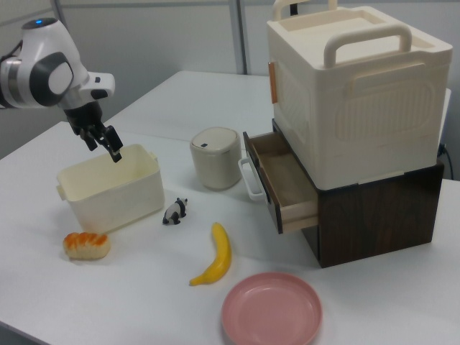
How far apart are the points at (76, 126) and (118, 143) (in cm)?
9.7
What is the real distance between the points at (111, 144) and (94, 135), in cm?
4.8
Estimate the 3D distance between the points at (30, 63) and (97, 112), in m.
0.20
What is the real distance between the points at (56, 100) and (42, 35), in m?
0.12
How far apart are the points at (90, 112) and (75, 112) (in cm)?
3.3
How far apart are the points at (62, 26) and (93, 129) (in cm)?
23.1
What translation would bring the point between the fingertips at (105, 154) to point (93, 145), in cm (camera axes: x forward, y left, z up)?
1.8, 3.4, 2.2
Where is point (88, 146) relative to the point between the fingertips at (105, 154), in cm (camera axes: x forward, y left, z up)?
0.7, 4.3, 1.8
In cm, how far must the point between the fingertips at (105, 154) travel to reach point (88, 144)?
4.9
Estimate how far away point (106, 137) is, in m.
0.97
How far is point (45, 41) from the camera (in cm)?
81.0
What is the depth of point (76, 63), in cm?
88.1
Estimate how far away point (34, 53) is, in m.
0.79
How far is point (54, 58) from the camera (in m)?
0.81
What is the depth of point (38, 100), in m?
0.80
